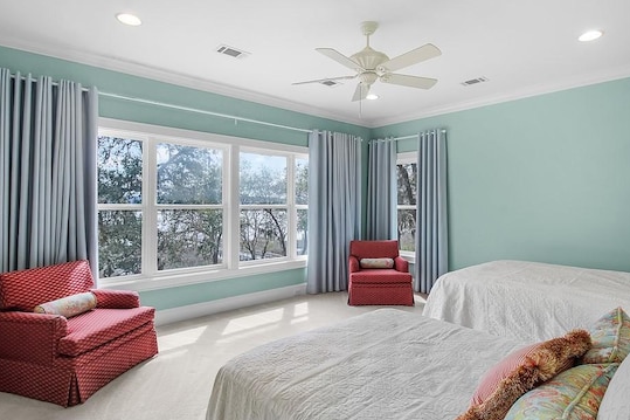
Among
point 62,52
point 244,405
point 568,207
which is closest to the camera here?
point 244,405

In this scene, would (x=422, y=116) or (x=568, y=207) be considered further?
(x=422, y=116)

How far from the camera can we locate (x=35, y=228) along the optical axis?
3.06 meters

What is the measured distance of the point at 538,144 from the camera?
13.5ft

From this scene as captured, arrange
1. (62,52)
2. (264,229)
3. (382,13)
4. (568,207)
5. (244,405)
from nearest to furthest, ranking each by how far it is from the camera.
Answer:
(244,405) < (382,13) < (62,52) < (568,207) < (264,229)

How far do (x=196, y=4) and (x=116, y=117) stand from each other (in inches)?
65.7

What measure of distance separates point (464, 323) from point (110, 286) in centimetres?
332

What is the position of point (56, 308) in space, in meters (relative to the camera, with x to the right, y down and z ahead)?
(-1.88, 0.72, 2.71)

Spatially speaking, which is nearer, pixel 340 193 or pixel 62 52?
pixel 62 52

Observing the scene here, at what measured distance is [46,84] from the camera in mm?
3174

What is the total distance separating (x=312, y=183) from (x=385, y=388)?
12.9 feet

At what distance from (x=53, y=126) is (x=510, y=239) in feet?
16.2

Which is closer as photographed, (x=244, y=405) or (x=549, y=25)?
(x=244, y=405)

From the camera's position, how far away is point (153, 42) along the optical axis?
3.13 metres

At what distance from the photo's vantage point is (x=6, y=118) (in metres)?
3.00

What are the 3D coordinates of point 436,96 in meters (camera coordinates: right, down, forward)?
(1.55, -1.43, 4.53)

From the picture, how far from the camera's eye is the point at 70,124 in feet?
10.8

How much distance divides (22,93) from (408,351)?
3605mm

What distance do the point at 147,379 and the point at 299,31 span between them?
9.41 feet

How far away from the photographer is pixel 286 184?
5.19m

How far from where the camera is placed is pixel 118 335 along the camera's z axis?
8.94 ft

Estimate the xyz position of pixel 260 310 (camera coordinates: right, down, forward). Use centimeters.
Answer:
(-65, 121, 438)

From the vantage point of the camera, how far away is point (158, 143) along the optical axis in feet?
13.1
